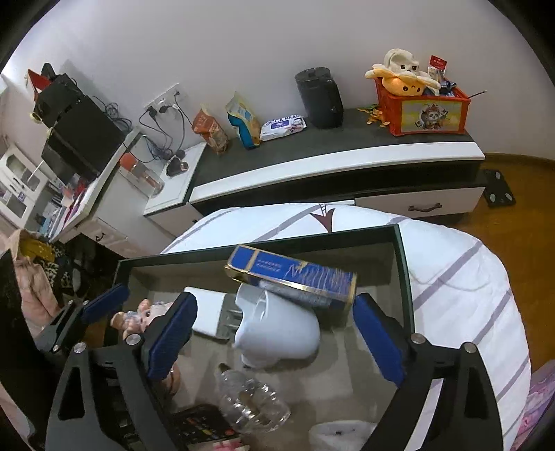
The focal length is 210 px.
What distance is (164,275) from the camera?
210 mm

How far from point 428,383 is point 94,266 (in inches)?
69.57

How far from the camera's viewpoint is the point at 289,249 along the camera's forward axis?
0.14 meters

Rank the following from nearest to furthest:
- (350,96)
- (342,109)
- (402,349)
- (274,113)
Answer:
(402,349), (342,109), (350,96), (274,113)

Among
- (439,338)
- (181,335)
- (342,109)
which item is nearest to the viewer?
(181,335)

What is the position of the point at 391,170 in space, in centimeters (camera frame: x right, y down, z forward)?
(37.6, -21.3, 58.3)

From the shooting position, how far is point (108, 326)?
0.17 meters

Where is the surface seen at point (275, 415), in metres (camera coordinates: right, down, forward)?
(0.001, 0.126, 0.113)

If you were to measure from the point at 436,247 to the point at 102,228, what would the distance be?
42.53 inches

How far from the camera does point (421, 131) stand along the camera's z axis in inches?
21.53

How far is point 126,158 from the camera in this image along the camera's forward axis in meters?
0.72

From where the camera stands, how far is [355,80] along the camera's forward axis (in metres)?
0.63

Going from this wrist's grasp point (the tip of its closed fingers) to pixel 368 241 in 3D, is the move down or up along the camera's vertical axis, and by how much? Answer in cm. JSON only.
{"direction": "up", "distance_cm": 3.4}

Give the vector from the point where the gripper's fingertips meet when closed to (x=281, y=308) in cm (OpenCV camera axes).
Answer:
(0.4, 0.5, -0.9)

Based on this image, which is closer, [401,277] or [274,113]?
[401,277]

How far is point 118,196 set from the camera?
0.78 m

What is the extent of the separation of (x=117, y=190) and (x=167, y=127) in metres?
0.40

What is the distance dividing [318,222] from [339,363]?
0.409ft

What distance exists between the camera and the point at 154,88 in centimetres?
68.2

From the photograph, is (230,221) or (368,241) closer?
(368,241)

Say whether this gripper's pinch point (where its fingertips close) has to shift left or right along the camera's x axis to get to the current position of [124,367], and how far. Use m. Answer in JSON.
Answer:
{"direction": "left", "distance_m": 0.054}

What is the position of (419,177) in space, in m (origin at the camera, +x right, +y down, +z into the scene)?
(0.492, -0.202, 0.576)

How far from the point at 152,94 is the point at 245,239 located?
3.236ft

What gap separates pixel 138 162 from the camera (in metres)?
0.78

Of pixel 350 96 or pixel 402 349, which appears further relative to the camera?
pixel 350 96

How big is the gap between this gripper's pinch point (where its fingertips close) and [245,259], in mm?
30

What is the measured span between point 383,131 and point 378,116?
95mm
